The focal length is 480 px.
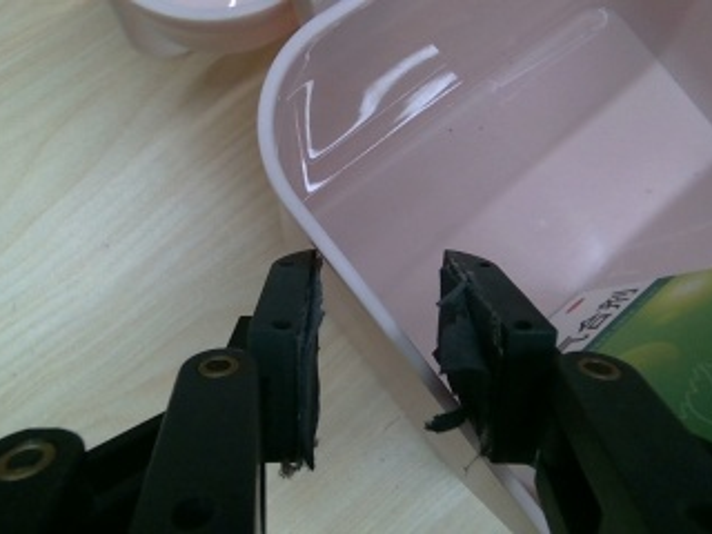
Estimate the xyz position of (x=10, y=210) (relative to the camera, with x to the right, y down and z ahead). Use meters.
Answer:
(-0.148, -0.024, 0.200)

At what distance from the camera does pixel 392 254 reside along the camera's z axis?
0.218m

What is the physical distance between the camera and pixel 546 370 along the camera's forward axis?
0.077m

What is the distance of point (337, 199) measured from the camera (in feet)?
0.712

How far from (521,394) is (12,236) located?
0.213 m

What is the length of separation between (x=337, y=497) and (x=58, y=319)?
13.9cm

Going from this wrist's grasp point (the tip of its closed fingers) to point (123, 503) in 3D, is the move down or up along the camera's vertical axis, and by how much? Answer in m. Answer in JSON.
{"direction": "down", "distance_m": 0.023}

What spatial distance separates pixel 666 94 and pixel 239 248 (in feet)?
0.740

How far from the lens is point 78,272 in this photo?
20.1 centimetres

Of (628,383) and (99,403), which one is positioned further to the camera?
(99,403)

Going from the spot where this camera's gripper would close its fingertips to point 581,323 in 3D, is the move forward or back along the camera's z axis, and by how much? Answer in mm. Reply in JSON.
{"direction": "forward", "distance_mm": 76}

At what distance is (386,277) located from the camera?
0.710ft

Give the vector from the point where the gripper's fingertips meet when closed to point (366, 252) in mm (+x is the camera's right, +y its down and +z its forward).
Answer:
(-1, -14, 103)

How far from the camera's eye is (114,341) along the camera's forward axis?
0.655 feet

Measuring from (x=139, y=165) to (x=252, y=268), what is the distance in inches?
2.65

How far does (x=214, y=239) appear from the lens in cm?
20.9

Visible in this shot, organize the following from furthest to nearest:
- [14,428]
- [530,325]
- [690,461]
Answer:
[14,428] > [530,325] > [690,461]

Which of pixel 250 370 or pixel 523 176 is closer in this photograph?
pixel 250 370

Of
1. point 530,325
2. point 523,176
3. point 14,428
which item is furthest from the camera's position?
point 523,176

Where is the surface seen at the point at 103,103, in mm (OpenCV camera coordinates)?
(-112, -73, 210)

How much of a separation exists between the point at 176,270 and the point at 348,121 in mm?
99

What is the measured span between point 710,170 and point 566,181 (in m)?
0.078

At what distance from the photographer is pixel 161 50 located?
0.707 feet

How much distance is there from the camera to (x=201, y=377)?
0.225ft

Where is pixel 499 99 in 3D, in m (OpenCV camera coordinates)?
(0.069, -0.081, 0.234)

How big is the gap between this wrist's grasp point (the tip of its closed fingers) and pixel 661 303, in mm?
96

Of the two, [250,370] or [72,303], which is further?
[72,303]
